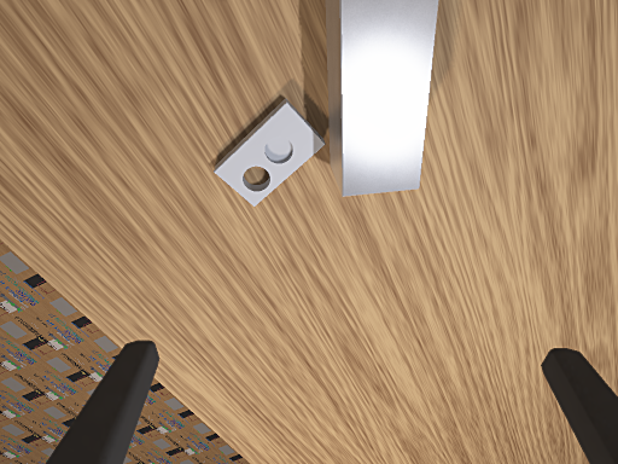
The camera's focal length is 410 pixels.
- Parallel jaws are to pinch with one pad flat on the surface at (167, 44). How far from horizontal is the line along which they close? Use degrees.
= 90
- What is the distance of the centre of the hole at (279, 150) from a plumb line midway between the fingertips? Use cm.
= 3.1
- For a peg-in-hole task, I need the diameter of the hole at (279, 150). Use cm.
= 2.2
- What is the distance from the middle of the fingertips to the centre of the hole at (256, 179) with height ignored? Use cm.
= 6.0
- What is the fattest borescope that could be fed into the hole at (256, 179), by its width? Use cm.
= 2.2
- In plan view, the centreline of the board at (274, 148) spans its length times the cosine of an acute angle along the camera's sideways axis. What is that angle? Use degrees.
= 42
